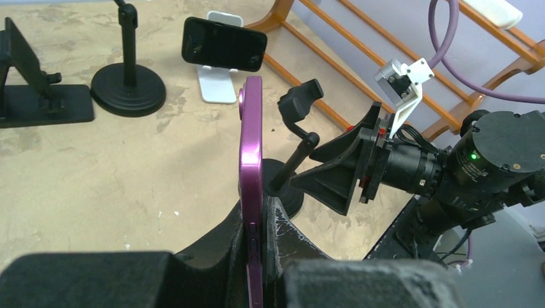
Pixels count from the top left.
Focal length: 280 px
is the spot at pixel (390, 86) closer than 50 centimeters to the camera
yes
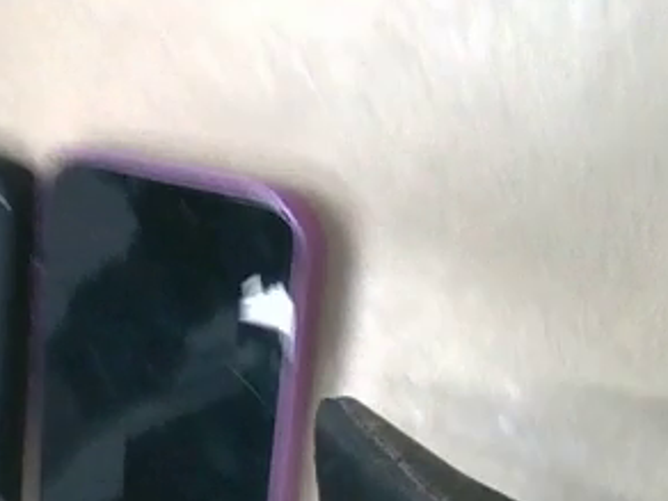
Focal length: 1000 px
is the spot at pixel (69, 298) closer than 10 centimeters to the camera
no
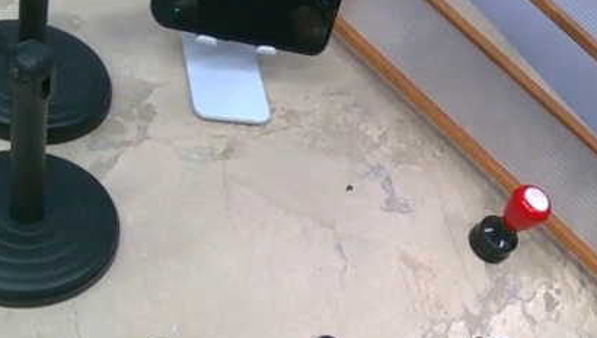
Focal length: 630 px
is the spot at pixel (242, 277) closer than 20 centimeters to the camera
no
